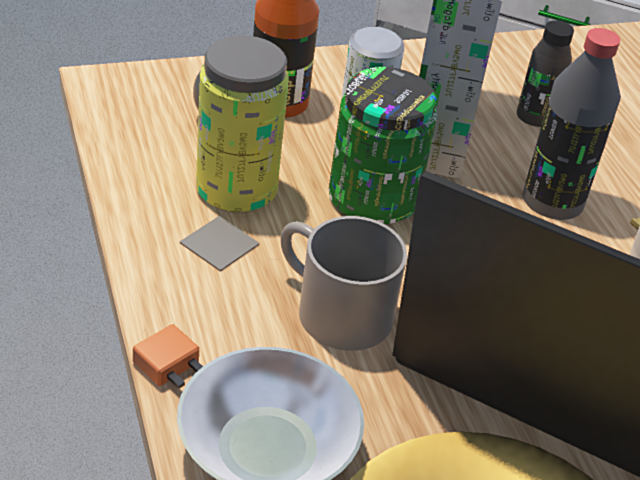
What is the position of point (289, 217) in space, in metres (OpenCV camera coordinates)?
(-0.029, -0.021, 1.098)

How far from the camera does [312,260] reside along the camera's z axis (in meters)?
0.941

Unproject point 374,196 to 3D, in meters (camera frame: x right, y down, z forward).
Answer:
(0.051, -0.040, 1.072)

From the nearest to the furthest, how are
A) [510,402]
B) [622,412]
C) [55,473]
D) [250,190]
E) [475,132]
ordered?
[622,412] < [510,402] < [250,190] < [475,132] < [55,473]

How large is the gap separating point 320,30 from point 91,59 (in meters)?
0.590

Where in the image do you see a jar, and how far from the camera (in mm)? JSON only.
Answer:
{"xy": [241, 123], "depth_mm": 1019}

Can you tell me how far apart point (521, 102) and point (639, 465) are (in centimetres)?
47.8

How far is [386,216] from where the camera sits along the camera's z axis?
1.090 metres

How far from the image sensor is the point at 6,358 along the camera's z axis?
6.695 ft

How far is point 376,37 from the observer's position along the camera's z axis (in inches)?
43.26

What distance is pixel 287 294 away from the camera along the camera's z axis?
1021 mm

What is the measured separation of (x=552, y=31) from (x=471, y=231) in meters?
0.439

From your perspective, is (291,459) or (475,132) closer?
(291,459)

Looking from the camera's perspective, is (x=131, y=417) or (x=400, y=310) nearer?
(x=400, y=310)

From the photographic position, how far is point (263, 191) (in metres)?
1.083

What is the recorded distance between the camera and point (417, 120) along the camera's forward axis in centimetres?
102.6

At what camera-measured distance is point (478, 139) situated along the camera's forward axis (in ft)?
4.008

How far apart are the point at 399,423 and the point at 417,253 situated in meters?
0.149
